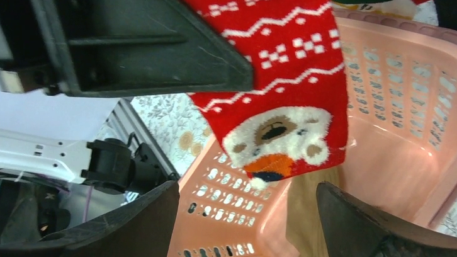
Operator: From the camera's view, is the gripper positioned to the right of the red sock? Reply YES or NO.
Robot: NO
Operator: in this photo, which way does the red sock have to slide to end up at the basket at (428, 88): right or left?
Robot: right
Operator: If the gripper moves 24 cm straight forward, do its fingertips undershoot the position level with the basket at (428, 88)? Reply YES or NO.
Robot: NO
